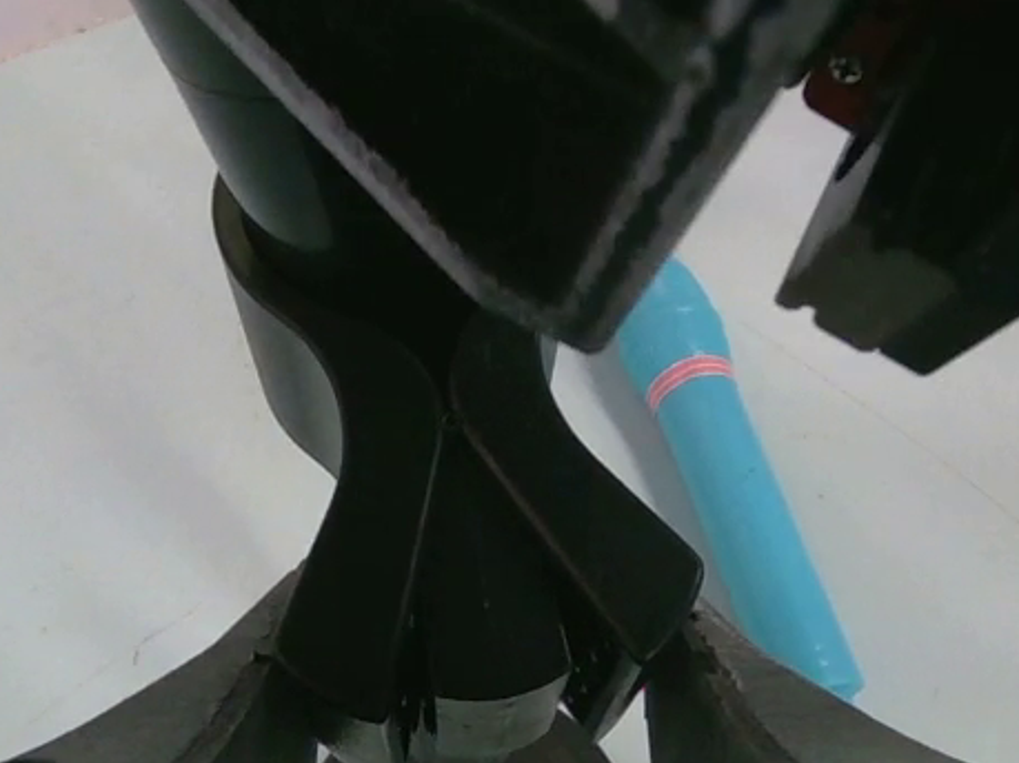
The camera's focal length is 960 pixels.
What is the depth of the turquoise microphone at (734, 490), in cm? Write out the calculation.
True size ≈ 3.2 cm
Endpoints: (696, 507), (773, 474)
Size in the image = √((773 − 696)² + (507 − 474)²) = 84 px
Distance from the camera = focal length × true size / size in the image = 960 × 3.2 / 84 = 36.6 cm
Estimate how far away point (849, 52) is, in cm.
6.2
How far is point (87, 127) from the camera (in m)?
0.53
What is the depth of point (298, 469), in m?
0.40
